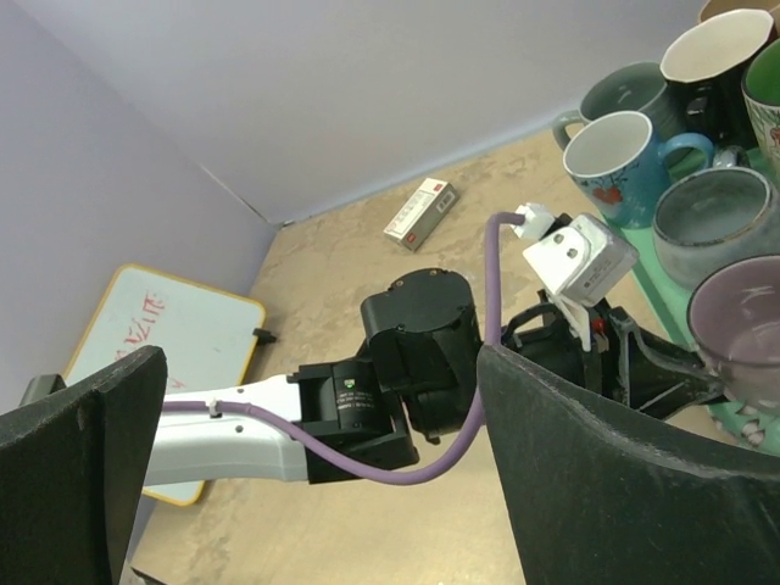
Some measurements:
the green tray located at <778, 435> left-right offset from the jaws: 0.327 m to the right
forward gap from fingertips along the approach axis to the green tray located at <778, 435>: 0.078 m
